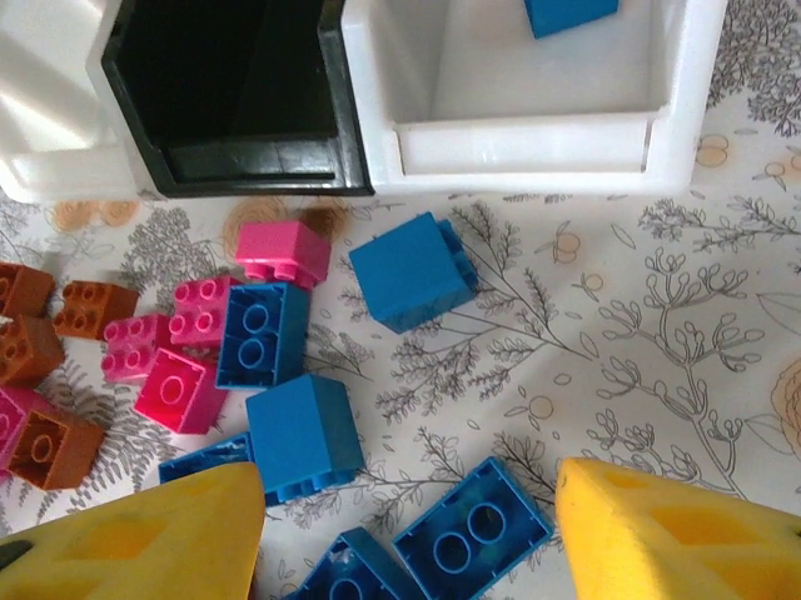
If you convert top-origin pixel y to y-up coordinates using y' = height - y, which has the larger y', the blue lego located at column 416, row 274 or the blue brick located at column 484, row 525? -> The blue lego.
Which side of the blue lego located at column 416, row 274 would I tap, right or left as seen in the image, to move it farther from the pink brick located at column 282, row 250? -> Left.
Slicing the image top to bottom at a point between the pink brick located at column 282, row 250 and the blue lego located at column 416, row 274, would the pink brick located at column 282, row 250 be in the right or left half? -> Left.
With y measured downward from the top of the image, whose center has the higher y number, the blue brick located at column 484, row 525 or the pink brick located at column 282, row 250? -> The blue brick.
